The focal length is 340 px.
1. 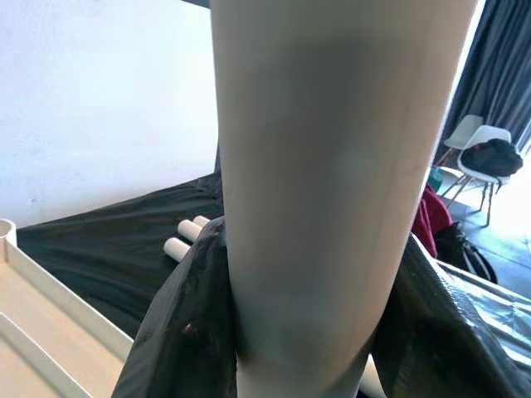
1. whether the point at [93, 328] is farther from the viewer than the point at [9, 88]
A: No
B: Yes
A
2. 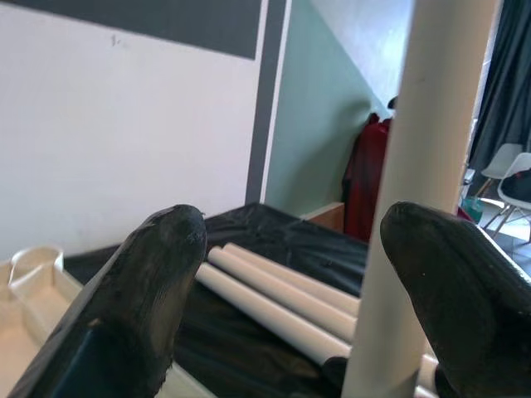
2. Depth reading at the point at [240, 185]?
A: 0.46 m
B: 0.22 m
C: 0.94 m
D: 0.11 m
C
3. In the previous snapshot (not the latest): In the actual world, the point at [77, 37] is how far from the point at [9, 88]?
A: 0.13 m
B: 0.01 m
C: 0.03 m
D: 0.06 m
A
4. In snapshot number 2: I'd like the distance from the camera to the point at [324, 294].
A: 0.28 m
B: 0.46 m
B
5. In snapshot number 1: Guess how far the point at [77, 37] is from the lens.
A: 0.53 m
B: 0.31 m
A
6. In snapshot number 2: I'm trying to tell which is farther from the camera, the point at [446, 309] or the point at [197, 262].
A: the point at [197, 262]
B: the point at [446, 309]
A
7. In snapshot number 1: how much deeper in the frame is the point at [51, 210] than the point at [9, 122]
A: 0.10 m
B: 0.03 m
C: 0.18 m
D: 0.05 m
A
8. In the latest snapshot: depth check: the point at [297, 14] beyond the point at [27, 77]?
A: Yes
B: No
A
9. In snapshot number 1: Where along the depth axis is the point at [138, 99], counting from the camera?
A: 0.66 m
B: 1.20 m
A
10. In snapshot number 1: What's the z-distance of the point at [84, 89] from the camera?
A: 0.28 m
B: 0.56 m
B
